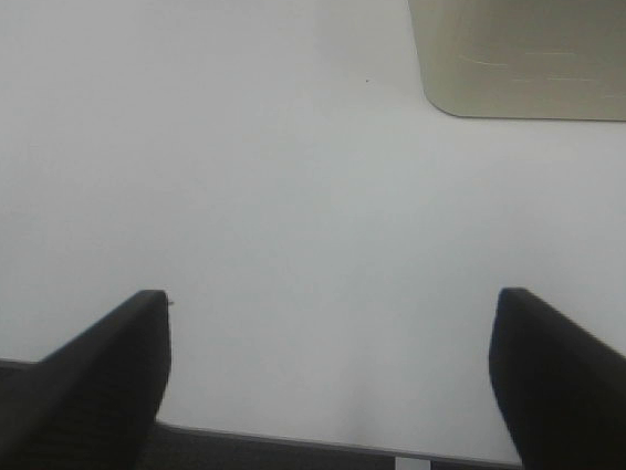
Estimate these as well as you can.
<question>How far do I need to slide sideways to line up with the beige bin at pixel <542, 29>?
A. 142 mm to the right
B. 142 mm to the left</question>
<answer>A</answer>
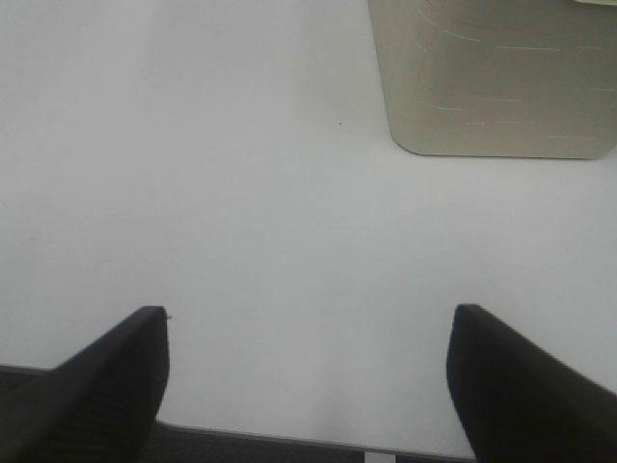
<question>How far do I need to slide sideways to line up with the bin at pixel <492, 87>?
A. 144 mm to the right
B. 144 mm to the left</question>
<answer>A</answer>
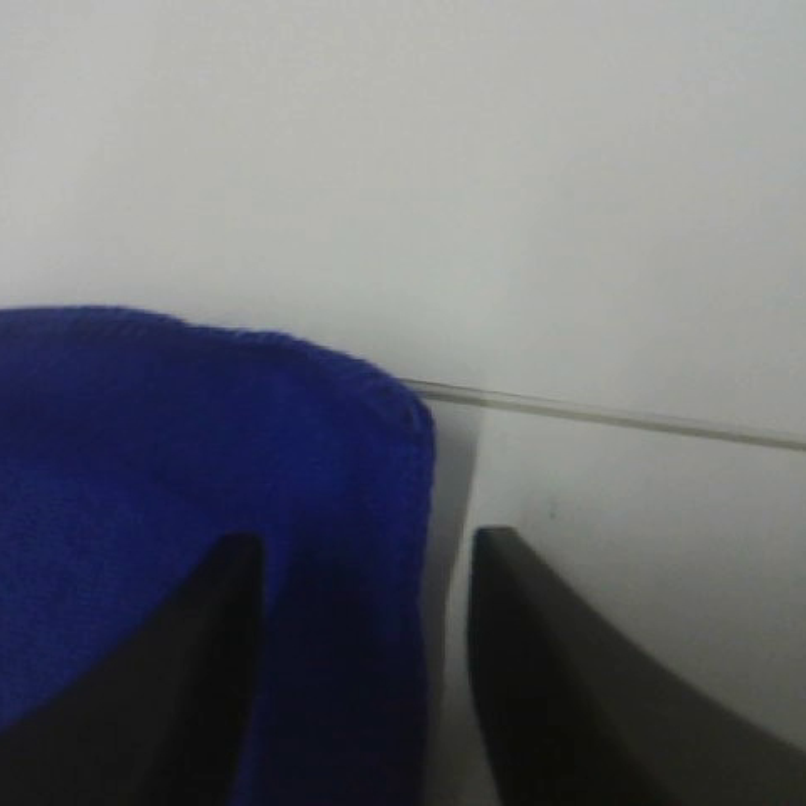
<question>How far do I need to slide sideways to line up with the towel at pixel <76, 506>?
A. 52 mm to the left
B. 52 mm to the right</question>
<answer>A</answer>
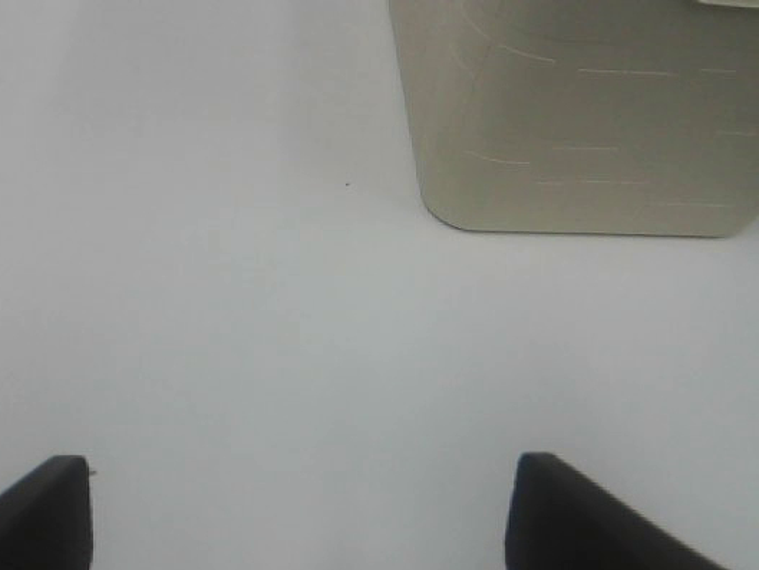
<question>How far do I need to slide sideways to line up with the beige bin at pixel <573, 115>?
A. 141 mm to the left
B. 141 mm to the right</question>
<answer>B</answer>
